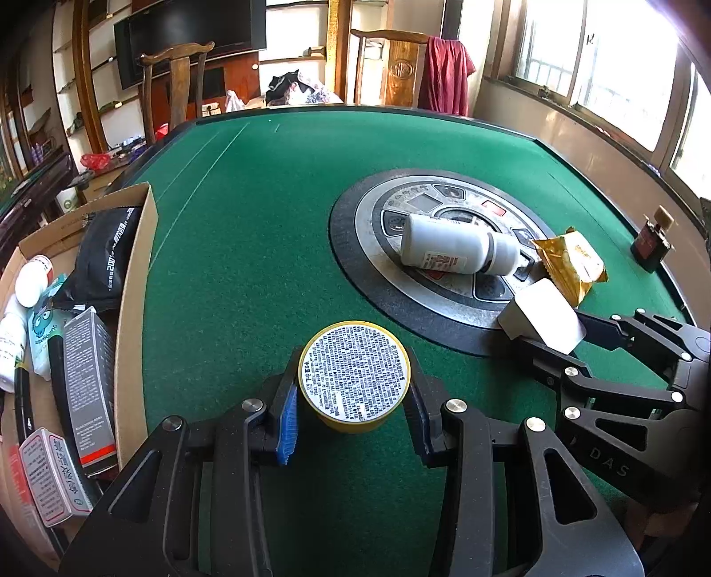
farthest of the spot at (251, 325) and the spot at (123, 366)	spot at (251, 325)
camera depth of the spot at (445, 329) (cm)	15.3
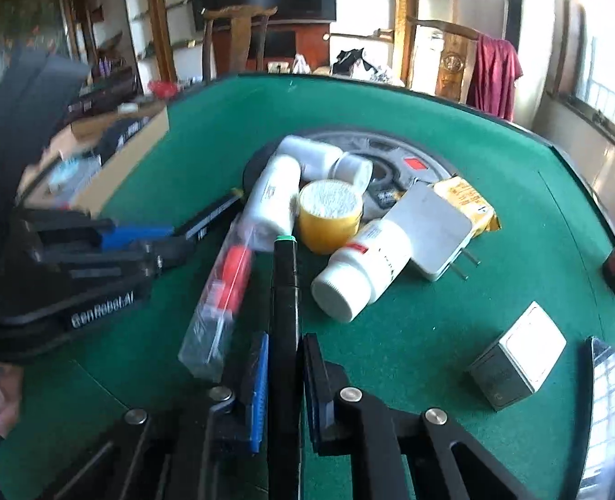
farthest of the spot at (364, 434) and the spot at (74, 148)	spot at (74, 148)
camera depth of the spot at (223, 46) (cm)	198.8
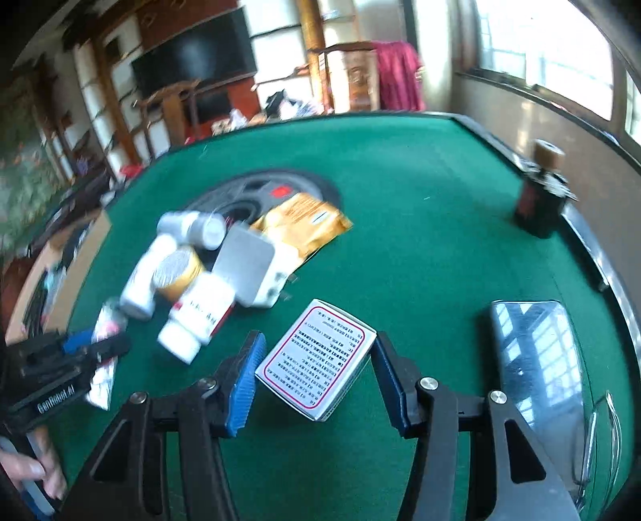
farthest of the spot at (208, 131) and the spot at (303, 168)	spot at (208, 131)
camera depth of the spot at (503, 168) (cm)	27.7
